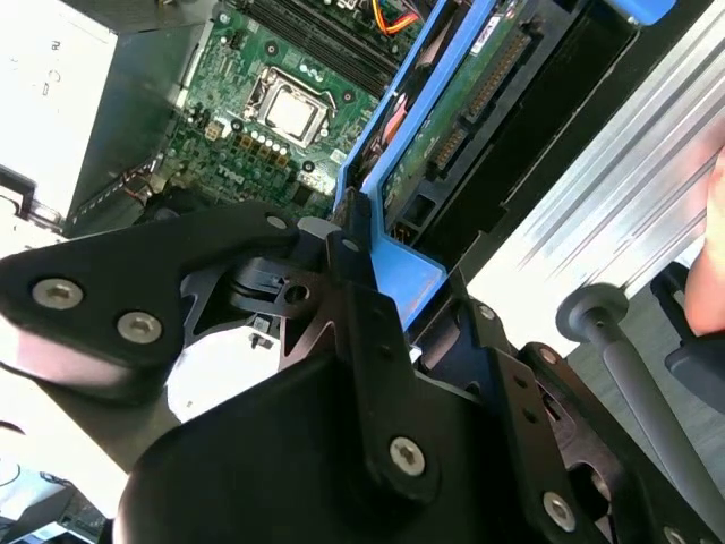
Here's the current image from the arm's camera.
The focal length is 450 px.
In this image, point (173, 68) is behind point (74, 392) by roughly 29.6 cm.
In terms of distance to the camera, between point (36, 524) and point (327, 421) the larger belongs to point (36, 524).
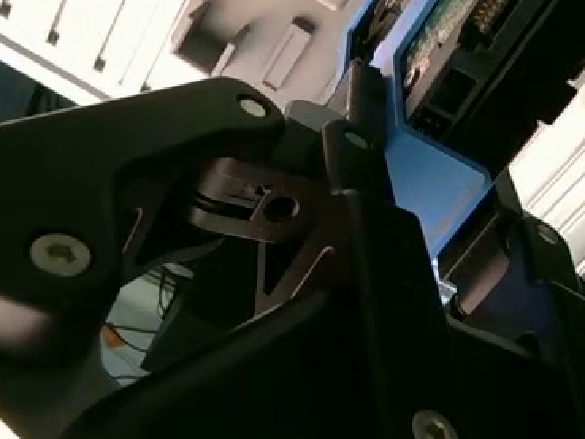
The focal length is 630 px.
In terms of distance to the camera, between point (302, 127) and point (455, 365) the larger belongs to point (302, 127).
